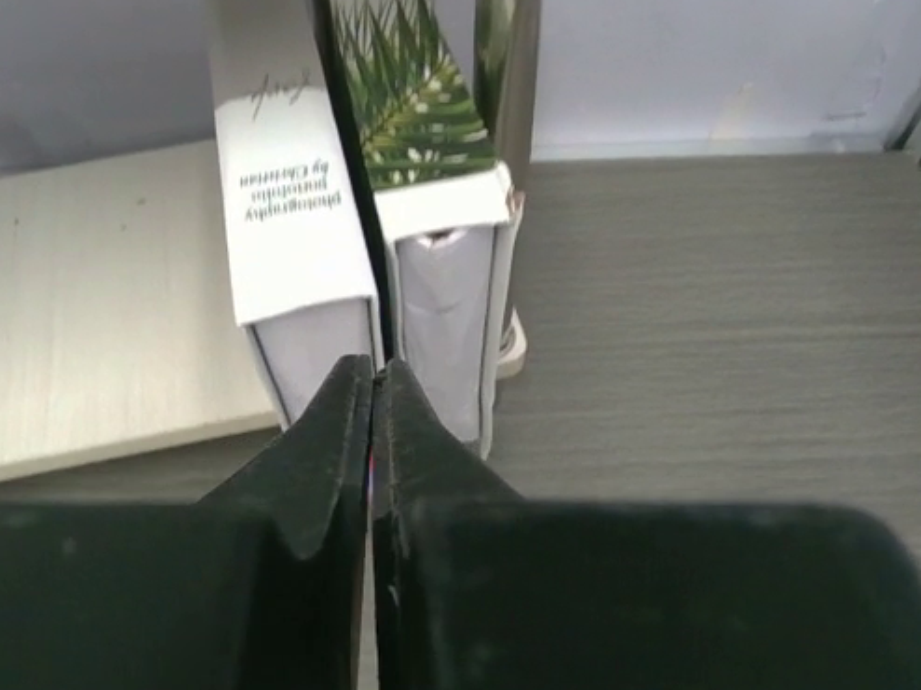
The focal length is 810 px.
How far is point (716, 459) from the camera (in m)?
0.434
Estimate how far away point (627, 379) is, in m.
0.465
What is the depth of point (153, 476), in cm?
44.2
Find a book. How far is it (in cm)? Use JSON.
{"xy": [304, 293], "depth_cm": 22.2}
